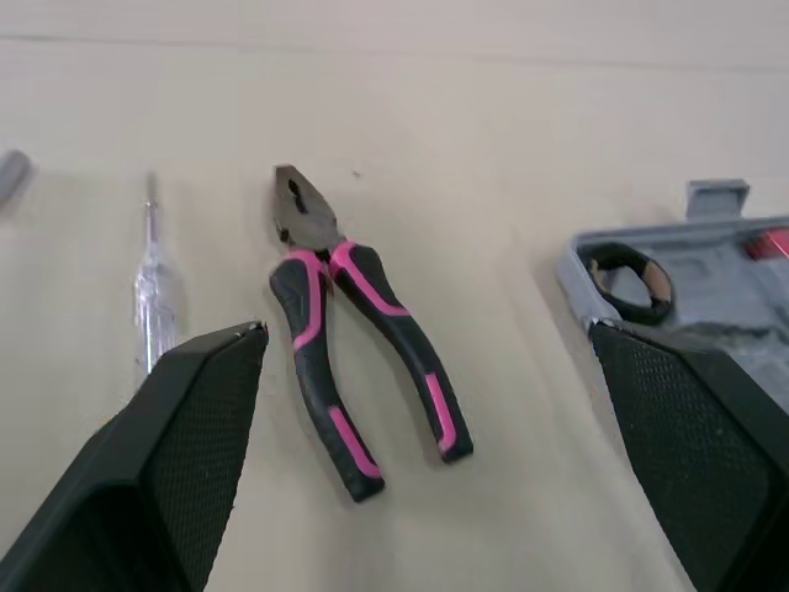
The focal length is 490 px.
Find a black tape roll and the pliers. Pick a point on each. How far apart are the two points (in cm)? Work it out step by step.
Black tape roll: at (607, 258), depth ≈ 24.3 cm
Pliers: at (305, 221), depth ≈ 24.0 cm
Offset in the image plane ≈ 15.1 cm
Depth offset = 24.3 - 24.0 = 0.3 cm
Total distance = sqrt(offset in the image plane^2 + depth offset^2) = sqrt(15.1^2 + 0.3^2) = 15.1 cm
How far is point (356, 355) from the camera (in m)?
0.21
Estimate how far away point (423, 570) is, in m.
0.17
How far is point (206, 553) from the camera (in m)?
0.07
